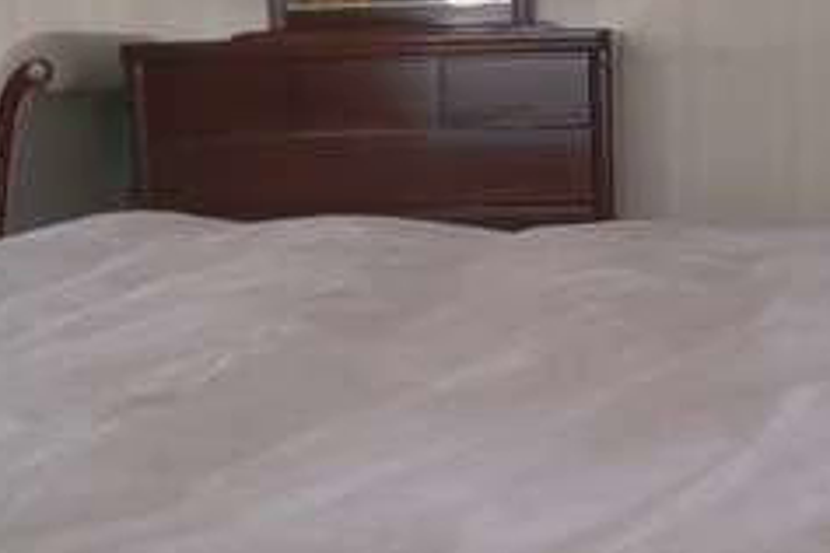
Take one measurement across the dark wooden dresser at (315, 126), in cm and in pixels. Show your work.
True size ≈ 114.0 cm
Endpoints: (134, 126), (607, 126)
Size in the image = 607 - 134 = 473 px
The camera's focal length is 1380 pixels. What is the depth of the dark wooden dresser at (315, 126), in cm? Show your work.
Distance from the camera = focal length * true size / size in the image = 1380 * 114.0 / 473 = 332.6 cm
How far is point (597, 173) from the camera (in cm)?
323.3
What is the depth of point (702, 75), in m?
3.64
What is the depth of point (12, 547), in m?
0.62
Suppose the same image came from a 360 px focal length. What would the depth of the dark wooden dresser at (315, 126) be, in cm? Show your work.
Distance from the camera = focal length * true size / size in the image = 360 * 114.0 / 473 = 86.8 cm
